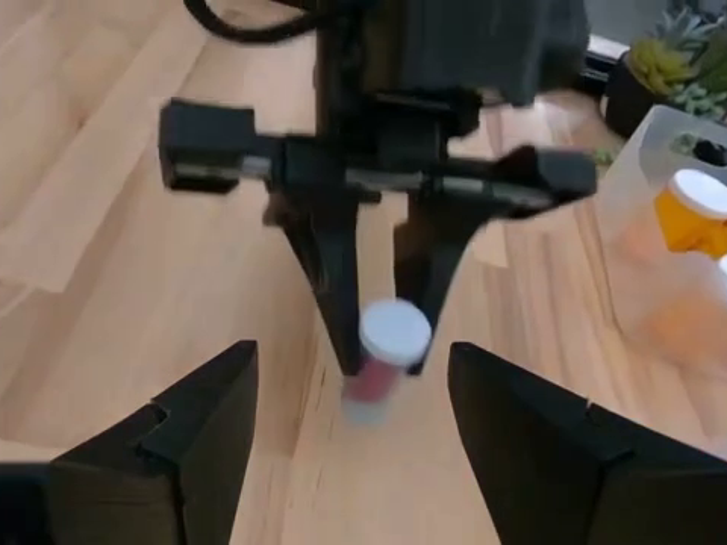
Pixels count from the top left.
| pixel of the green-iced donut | no green-iced donut visible |
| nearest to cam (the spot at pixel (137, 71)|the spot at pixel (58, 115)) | spot at pixel (58, 115) |
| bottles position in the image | (718, 242) |
